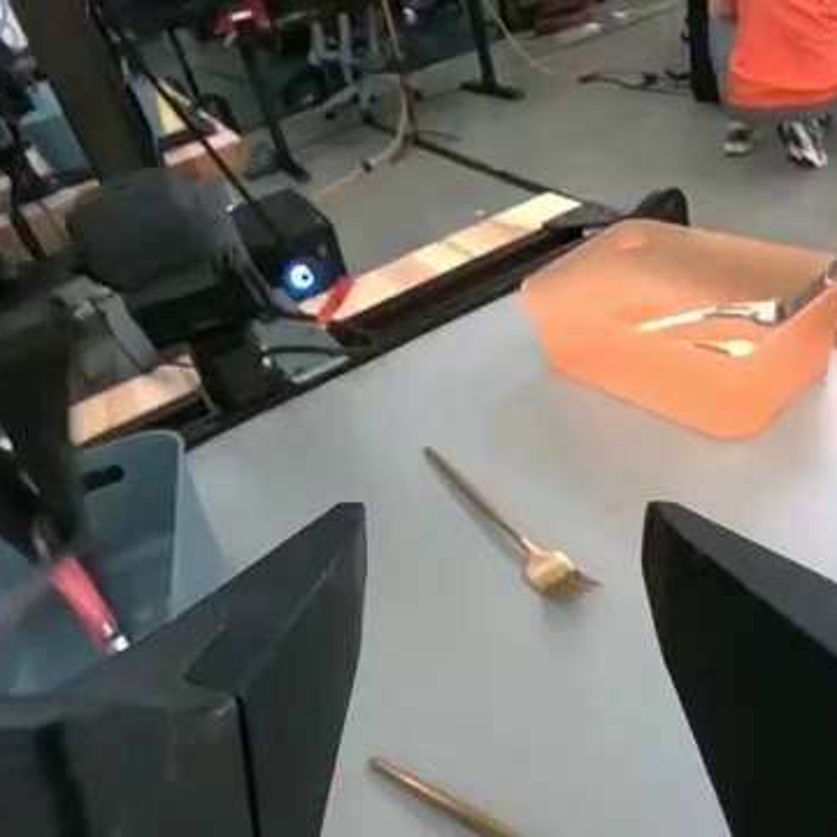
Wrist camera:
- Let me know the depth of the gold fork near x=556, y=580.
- Around 39.5 cm.
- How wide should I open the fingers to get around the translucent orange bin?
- Best guess: 19.9 cm.
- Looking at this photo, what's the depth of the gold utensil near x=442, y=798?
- It's about 31.6 cm away.
